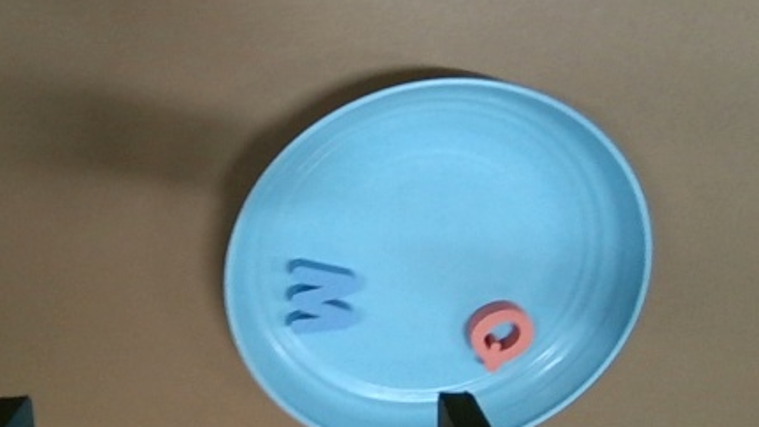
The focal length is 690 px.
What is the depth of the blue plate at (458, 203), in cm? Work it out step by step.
True span ≈ 19.5 cm
Opposite edges: (227, 310), (648, 219)
Span in pixels = √((648 − 227)² + (310 − 219)²) = 431 px
Depth = focal length × true span ÷ span in pixels = 690 × 19.5 ÷ 431 = 31.2 cm
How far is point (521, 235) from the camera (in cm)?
32.9
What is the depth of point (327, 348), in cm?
34.5
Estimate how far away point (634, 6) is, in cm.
29.8
